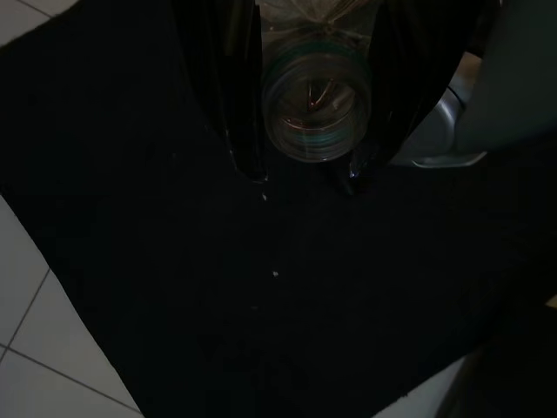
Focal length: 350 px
Pixel (157, 314) is at a depth of 643 mm.
In the real scene, pixel (352, 198) and pixel (69, 289) are separated by 543 mm, point to point.
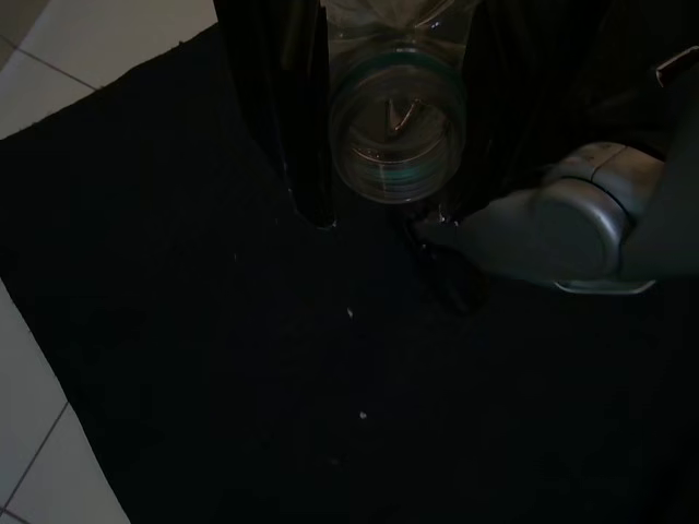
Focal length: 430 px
Pixel (461, 74) is at a depth of 81 mm.
In the real scene, pixel (107, 83) and pixel (461, 74) are separated by 734 mm, point to point.
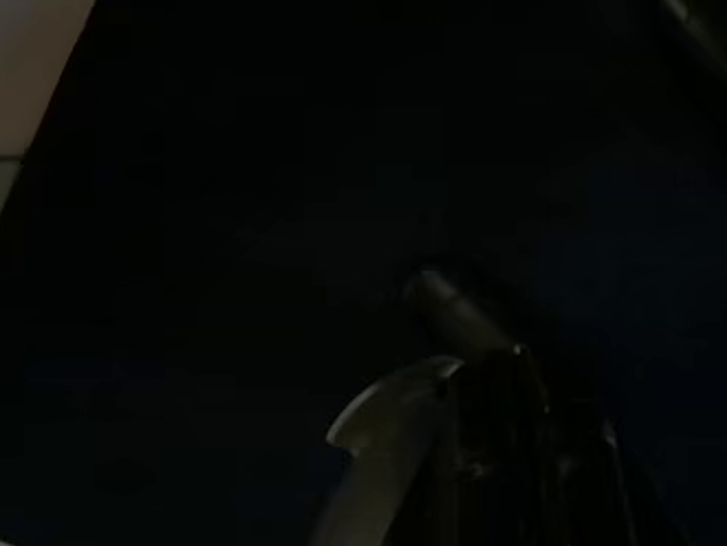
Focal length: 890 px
Pixel (706, 29) is at a depth of 587 mm.
In the real scene, pixel (706, 29) and pixel (459, 465) are separated by 575 mm, point to point.
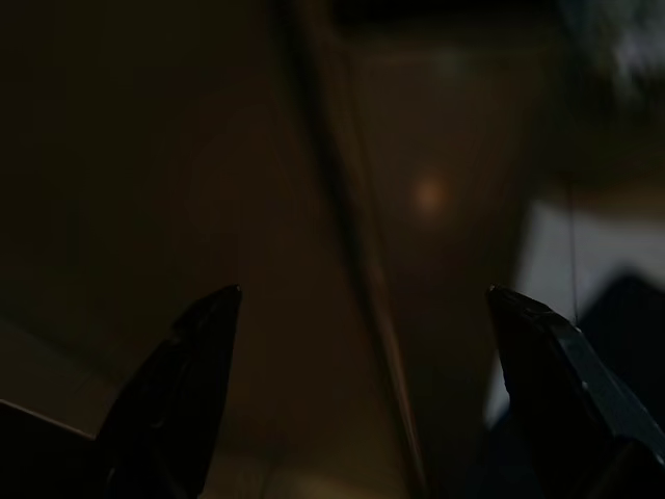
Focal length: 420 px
Pixel (505, 295) is at a depth of 106 mm.
In the real scene, pixel (586, 376) and pixel (505, 295) are separated by 34 mm, point to point.
